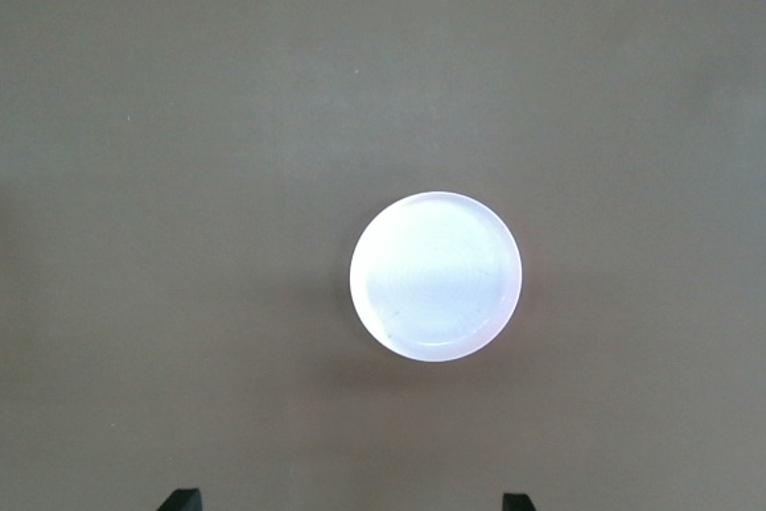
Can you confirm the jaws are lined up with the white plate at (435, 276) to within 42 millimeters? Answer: no
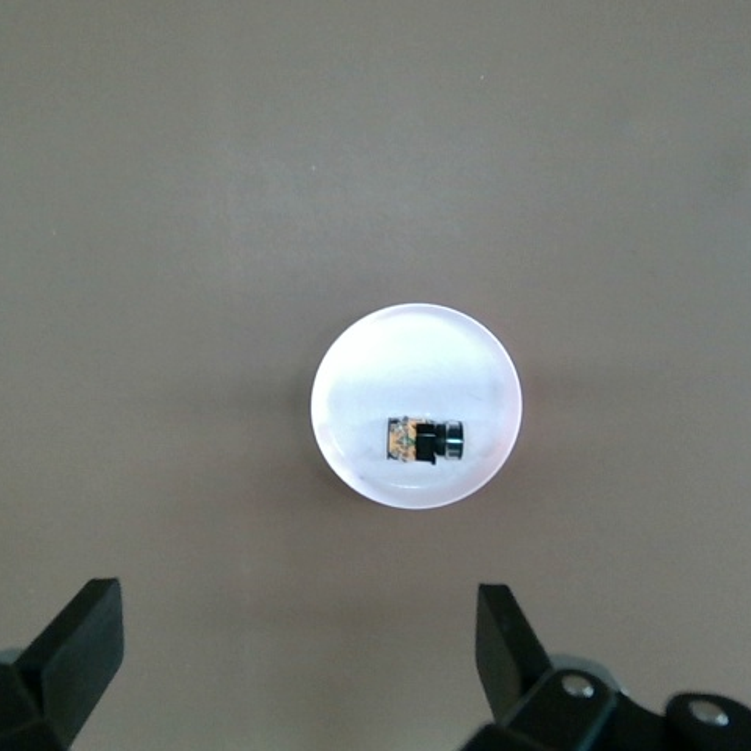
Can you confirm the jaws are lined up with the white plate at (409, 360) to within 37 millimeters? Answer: no
